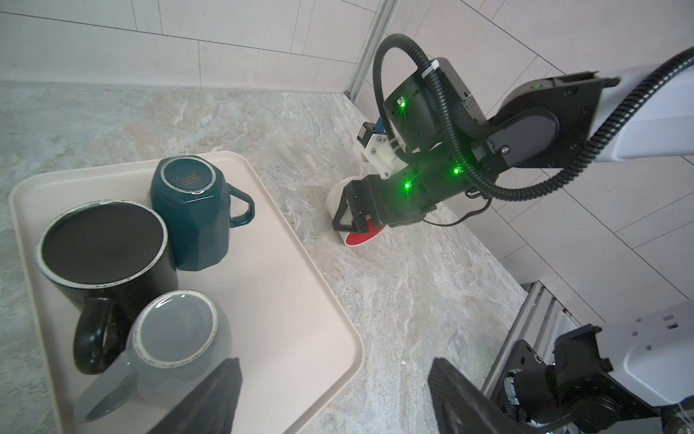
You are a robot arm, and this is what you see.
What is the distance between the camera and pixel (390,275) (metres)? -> 0.412
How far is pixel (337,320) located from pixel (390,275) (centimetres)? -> 13.1
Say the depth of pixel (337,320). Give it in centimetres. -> 32.7
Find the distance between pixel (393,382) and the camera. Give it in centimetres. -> 31.3
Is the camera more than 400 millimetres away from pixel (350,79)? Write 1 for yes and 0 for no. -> 1
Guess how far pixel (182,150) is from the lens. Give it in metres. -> 0.392
